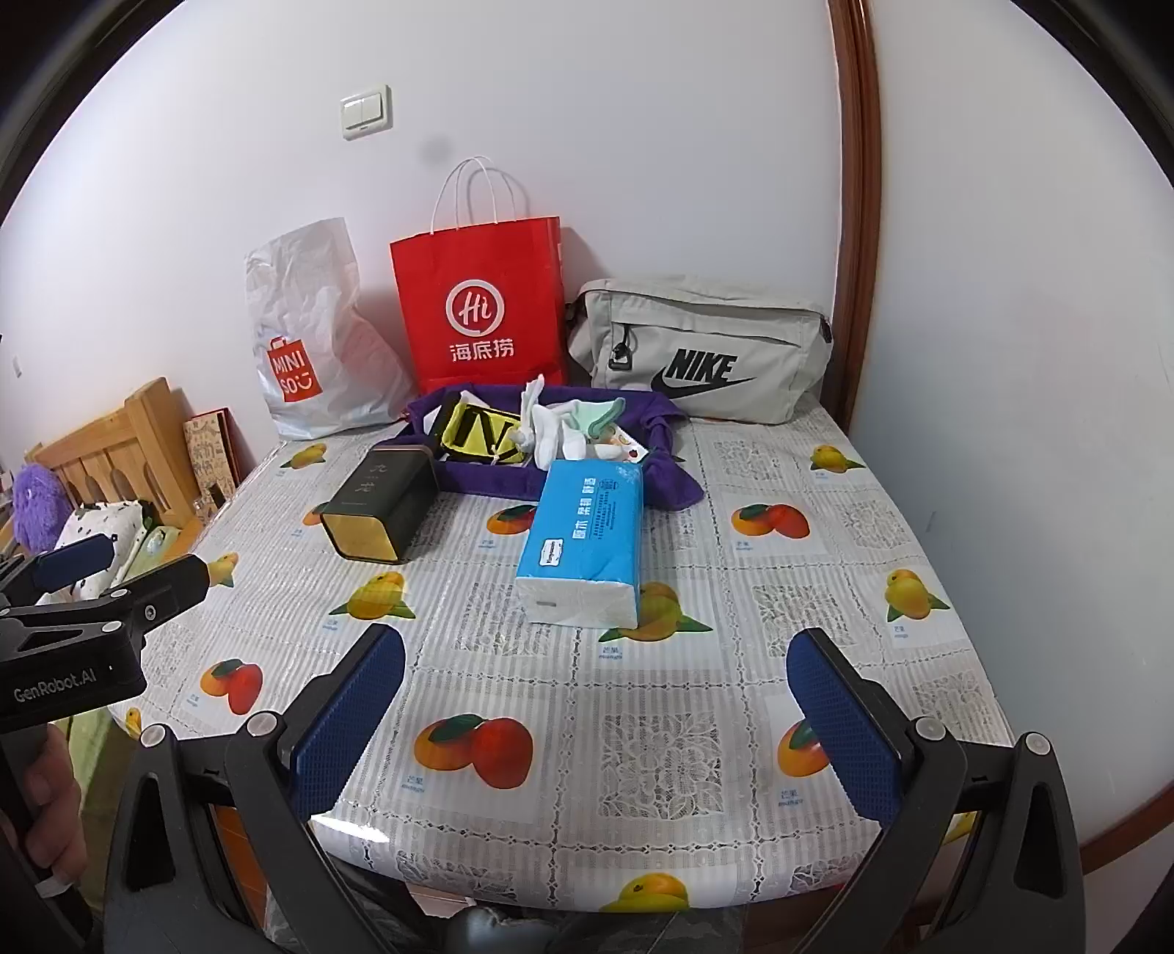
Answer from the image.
Q1. Would you advise leaving a smaller empty area for the blue tissue pack than for the pale grey Nike bag seen at x=731, y=352 on a desk?
A1. yes

Q2. If the ratio of the length of the pale grey Nike bag seen at x=731, y=352 to the length of the blue tissue pack were reported as less than 1, would that be an error?
A2. yes

